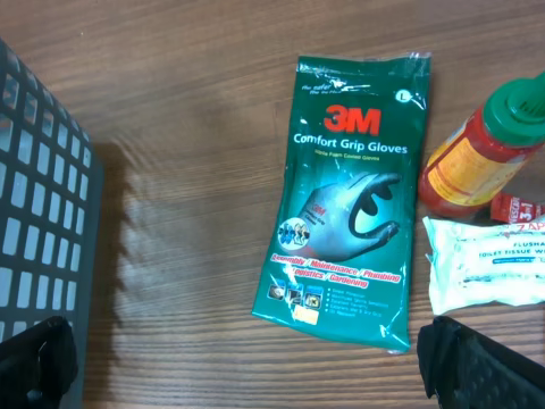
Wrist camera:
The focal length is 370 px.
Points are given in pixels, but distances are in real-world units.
Input: Between point x=237, y=207 and point x=196, y=340, what's the distance?
Output: 13.9 centimeters
Input: which one closer to camera, point x=292, y=33 or point x=196, y=340?
Output: Point x=196, y=340
Input: distance from point x=21, y=174 to point x=118, y=42?
Output: 29.0 centimeters
Input: Identify the one closer to the camera: point x=21, y=174 or point x=361, y=111.
Output: Point x=21, y=174
Input: Is point x=237, y=207 nearer the camera than point x=10, y=273 is? Reply YES or NO.
Output: NO
